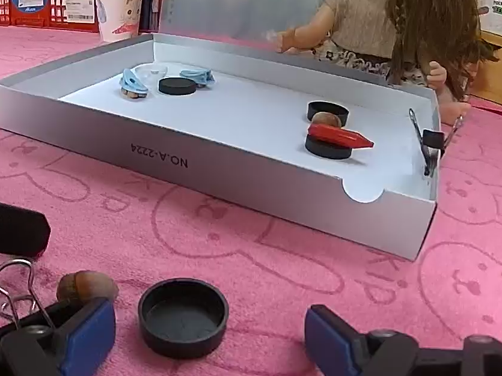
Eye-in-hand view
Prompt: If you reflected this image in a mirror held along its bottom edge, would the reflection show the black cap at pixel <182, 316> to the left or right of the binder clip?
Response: Right.

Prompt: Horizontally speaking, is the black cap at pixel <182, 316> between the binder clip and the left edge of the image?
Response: No.

